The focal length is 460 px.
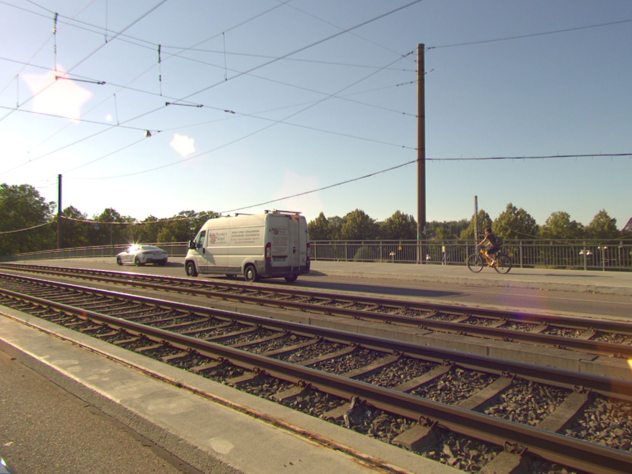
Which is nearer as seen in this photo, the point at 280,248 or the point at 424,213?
the point at 280,248

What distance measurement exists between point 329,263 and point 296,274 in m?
1.58

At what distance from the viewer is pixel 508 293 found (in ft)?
42.8

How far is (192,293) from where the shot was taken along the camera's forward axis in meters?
11.7

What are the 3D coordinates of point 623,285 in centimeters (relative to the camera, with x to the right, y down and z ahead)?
(907, 139, 1294)

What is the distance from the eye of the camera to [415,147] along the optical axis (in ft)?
77.9

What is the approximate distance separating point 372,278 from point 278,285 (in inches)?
273

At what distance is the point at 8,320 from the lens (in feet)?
26.3

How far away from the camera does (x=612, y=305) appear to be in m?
10.3

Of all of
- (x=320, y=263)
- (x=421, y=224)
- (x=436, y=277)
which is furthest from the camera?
(x=421, y=224)

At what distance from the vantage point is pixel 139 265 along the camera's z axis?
31178mm

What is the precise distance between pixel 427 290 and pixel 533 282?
3749mm

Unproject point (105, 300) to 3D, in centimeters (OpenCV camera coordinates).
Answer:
(-493, 145, 1127)

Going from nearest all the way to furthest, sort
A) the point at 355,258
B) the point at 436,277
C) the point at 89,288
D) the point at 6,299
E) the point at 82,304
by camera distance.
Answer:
the point at 82,304 → the point at 6,299 → the point at 89,288 → the point at 436,277 → the point at 355,258

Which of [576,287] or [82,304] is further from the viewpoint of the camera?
[576,287]

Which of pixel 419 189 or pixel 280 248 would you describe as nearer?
pixel 280 248

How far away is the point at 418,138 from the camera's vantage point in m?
23.7

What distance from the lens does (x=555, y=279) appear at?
1476cm

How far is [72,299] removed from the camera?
38.0 ft

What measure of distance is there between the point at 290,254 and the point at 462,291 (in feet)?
18.0

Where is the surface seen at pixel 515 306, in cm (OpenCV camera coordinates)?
(452, 153, 1013)

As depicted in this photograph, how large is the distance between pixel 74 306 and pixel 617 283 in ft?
47.4

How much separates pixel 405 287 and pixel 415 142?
10.9 meters
